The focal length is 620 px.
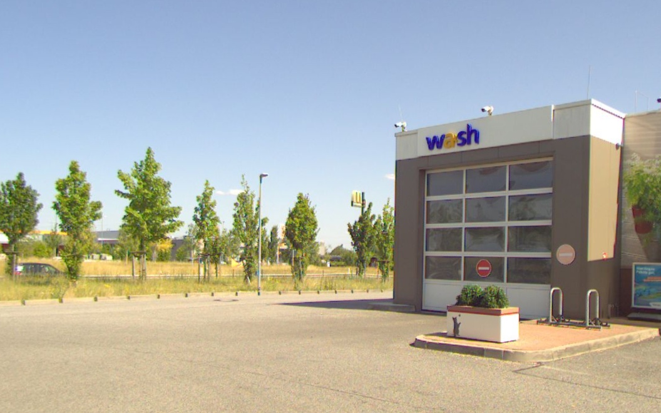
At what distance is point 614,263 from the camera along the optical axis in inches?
544

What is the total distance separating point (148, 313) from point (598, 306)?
1002 cm

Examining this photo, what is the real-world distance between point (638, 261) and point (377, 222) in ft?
94.6

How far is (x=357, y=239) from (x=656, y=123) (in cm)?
3354

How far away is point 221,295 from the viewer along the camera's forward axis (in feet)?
66.0

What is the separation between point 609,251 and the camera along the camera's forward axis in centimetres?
1383

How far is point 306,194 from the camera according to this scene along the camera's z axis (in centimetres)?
4338

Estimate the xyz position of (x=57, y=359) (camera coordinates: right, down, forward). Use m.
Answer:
(-3.63, 1.96, 8.01)

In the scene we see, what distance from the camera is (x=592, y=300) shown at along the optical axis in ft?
37.5

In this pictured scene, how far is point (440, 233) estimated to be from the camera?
17.9 metres

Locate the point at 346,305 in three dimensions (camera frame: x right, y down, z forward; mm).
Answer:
(397, 2478, 15865)

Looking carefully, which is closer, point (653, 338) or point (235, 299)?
point (653, 338)

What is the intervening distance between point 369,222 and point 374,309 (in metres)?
32.1

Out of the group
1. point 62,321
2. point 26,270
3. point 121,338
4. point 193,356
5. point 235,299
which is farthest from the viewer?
point 26,270

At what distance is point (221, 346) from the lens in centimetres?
921

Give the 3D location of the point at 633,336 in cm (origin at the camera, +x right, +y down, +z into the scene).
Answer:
(518, 215, 1047)

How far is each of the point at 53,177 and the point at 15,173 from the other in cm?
563

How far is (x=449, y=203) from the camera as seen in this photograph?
18205mm

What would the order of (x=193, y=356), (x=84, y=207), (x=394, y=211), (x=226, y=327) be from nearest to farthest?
(x=193, y=356), (x=226, y=327), (x=394, y=211), (x=84, y=207)

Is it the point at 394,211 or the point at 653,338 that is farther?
the point at 394,211

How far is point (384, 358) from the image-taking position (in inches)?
322

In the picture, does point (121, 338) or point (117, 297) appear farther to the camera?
point (117, 297)

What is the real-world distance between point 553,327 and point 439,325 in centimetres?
194
